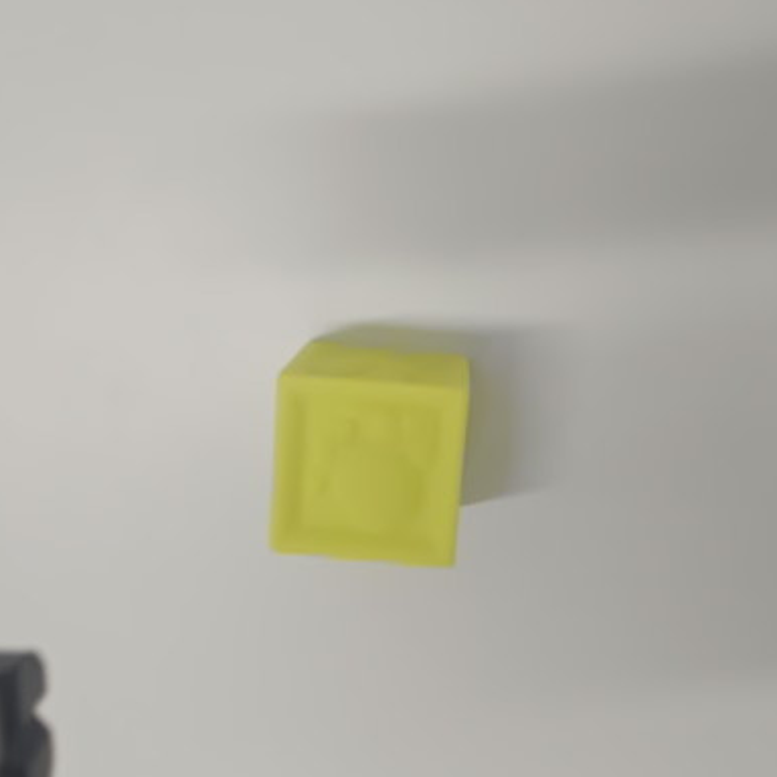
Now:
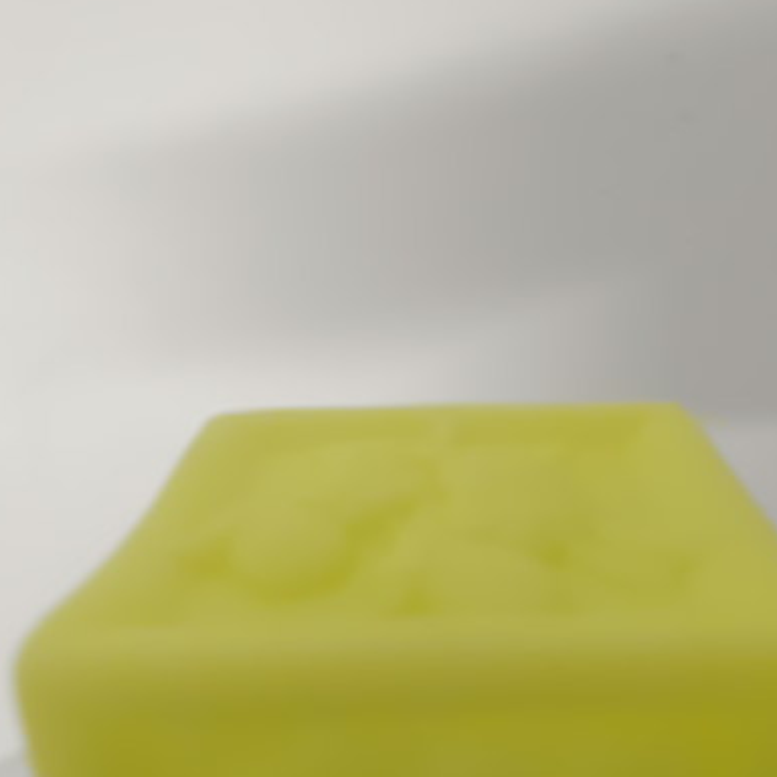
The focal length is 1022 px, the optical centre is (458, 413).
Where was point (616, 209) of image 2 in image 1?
[486, 312]
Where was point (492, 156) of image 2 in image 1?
[415, 273]
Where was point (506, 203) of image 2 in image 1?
[421, 302]
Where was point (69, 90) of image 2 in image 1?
[167, 209]
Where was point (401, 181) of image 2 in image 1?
[359, 282]
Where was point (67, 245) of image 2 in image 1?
[152, 300]
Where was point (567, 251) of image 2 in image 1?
[456, 334]
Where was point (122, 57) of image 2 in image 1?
[201, 194]
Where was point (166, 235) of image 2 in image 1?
[213, 300]
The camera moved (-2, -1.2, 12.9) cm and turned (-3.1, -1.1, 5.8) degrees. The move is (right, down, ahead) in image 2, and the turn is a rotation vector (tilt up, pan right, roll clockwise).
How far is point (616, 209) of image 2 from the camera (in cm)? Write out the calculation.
Match in image 1: (486, 312)
Lens distortion: small
With the camera's turn undone = (486, 312) rotated by (3.1, 1.1, -5.8) degrees = (493, 252)
Disparity in x = 493 - 616 = -123 px
Pixels from centre = 493 - 458 = 35 px
Depth = (focal length * move right - pixels from centre * move ahead) / disparity = (1022 * (-2) - 35 * 12.9) / (-123) = (-2044 - 451.5) / (-123) = -2495.5 / (-123) = 20.3 cm
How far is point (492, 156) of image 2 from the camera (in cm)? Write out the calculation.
Match in image 1: (415, 273)
Lens distortion: small
With the camera's turn undone = (415, 273) rotated by (3.1, 1.1, -5.8) degrees = (417, 221)
Disparity in x = 417 - 492 = -75 px
Pixels from centre = 417 - 458 = -41 px
Depth = (focal length * move right - pixels from centre * move ahead) / disparity = (1022 * (-2) - (-41) * 12.9) / (-75) = (-2044 - (-528.9)) / (-75) = -1515.1 / (-75) = 20.2 cm
